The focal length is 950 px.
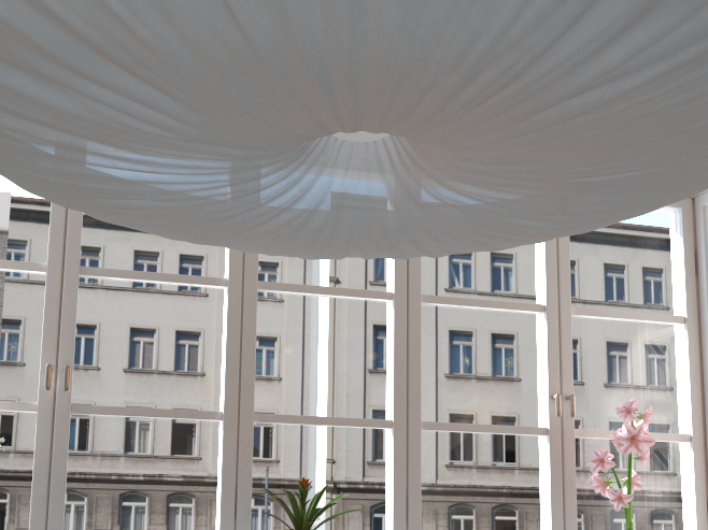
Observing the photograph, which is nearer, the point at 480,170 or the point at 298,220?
the point at 480,170

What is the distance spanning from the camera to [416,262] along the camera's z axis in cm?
400

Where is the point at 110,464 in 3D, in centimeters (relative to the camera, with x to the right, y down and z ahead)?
(-1485, 1215, 5655)

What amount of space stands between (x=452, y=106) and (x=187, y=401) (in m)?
58.0

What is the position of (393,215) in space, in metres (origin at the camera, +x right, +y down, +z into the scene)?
(0.06, -0.08, 1.60)

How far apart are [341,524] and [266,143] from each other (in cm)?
5328

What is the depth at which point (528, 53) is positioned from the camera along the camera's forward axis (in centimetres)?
108

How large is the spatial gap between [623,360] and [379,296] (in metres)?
50.5

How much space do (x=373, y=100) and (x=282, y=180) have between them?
1.14 feet

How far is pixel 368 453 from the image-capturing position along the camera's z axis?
53526 millimetres

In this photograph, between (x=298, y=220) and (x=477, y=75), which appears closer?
(x=477, y=75)

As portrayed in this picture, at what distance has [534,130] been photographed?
49.0 inches

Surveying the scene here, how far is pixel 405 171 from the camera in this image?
4.93ft

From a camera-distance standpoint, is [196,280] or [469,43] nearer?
[469,43]

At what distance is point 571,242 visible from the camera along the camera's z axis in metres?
54.4

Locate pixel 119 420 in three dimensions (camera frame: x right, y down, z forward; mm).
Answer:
(-14377, 9541, 57303)

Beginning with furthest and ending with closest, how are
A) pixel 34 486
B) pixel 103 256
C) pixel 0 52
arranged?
pixel 103 256, pixel 34 486, pixel 0 52

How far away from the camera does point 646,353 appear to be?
51882 mm

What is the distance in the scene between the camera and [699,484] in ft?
13.5

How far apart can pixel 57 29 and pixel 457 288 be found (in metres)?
54.4

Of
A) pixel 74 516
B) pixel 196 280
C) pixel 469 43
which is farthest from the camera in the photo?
pixel 74 516

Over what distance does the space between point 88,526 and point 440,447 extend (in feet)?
71.2

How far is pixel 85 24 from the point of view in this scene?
1055 millimetres
